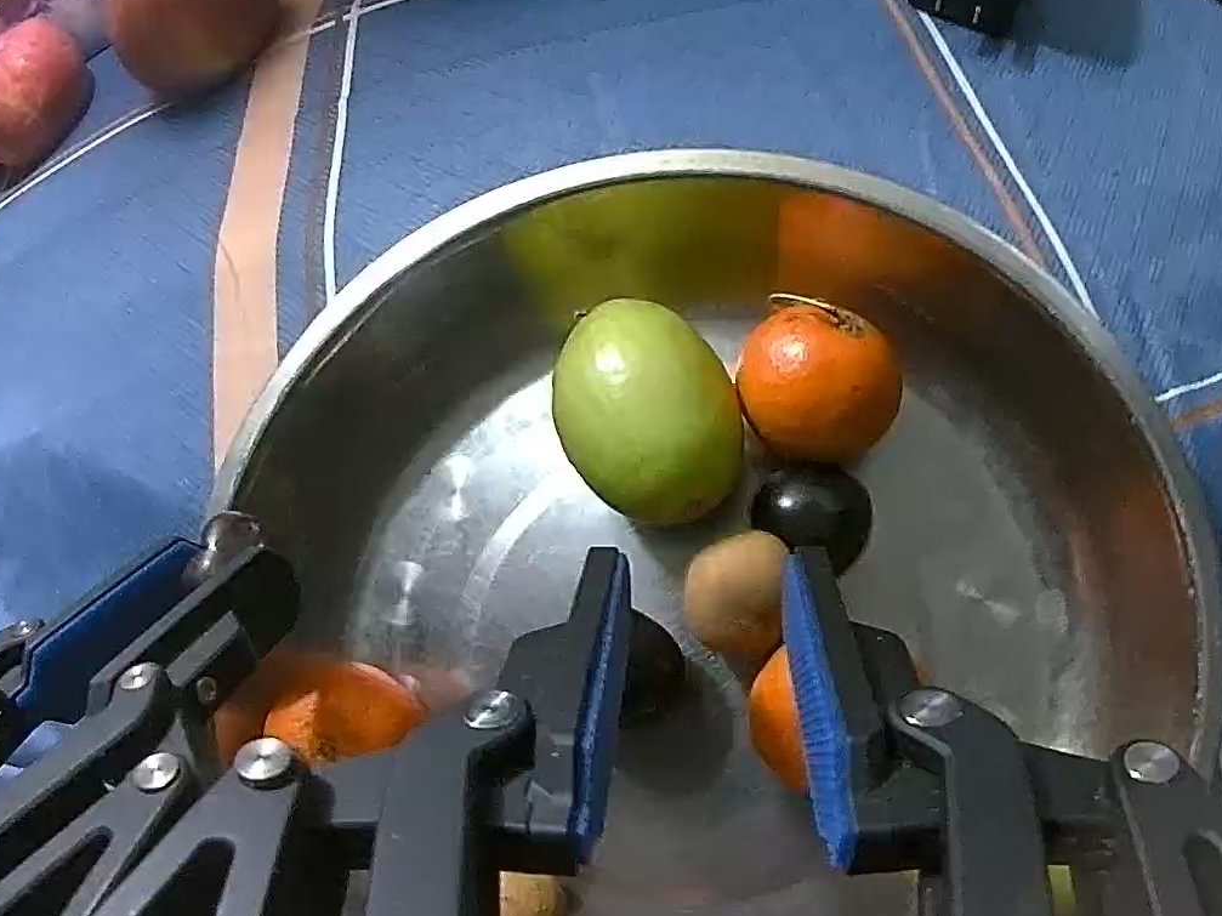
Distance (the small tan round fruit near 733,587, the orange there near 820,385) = 1.8 inches
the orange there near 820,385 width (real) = 1.4 inches
